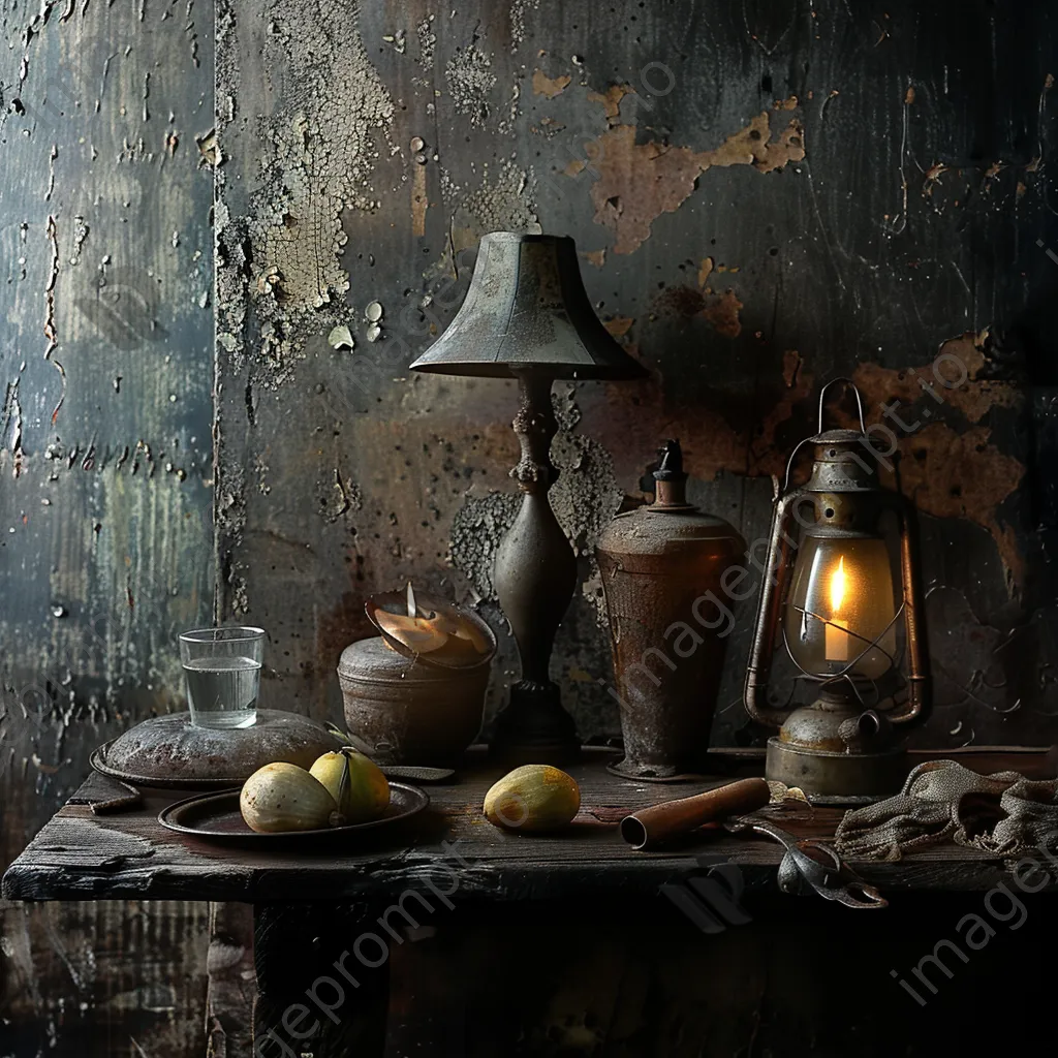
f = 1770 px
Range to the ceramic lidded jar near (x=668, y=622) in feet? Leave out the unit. 4.6
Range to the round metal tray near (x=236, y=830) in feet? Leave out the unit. 4.1
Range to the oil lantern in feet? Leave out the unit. 4.6
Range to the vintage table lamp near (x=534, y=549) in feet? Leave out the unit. 4.8
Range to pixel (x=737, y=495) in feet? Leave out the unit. 5.2
